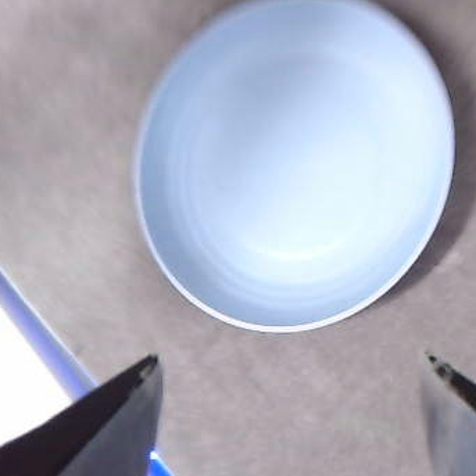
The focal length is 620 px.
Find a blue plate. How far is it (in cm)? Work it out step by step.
Position in the image: (293, 156)
Edges: (171, 284), (416, 39)
Apparent size = sqrt((416 - 171)^2 + (284 - 39)^2) = 346 px
Real size: about 19.8 cm
Distance from the camera = focal length * real size / apparent size = 620 * 19.8 / 346 = 35.5 cm
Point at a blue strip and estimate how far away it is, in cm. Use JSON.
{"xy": [56, 351], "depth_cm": 43.9}
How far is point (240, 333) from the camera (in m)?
0.387
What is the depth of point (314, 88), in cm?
38.3
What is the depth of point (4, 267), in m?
0.457
